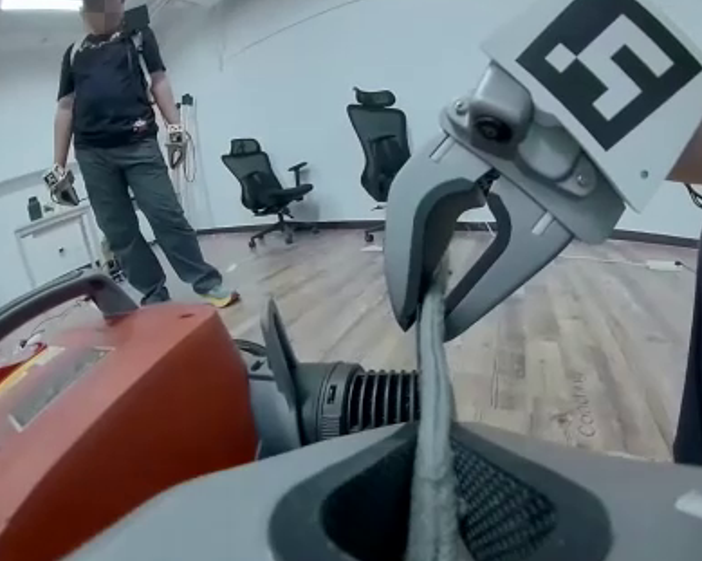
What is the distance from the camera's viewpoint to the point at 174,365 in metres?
0.107

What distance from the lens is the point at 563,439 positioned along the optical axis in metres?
0.395

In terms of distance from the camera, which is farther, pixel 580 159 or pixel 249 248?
pixel 249 248

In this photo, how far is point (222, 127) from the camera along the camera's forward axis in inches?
136.43

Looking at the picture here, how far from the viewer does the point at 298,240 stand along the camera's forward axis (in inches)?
108.52

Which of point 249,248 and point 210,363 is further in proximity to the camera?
point 249,248

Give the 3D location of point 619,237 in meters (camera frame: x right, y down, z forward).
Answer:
(2.142, -0.398, 1.530)

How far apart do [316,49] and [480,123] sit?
3338mm

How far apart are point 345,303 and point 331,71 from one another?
100.15 inches

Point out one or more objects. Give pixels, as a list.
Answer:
- orange-topped vacuum cleaner [71,432]
- person [125,161]
- grey dust bag [432,432]

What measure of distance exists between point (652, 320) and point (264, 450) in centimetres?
127.1

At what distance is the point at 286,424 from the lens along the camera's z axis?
128 millimetres

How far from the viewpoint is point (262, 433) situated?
131 millimetres

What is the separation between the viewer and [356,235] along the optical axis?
8.738ft

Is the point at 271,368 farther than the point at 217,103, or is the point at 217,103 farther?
the point at 217,103

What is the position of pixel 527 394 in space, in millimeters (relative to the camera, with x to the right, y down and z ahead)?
(421, 282, 538)

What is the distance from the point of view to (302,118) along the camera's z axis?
2.829 m

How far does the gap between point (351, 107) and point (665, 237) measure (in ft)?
9.244
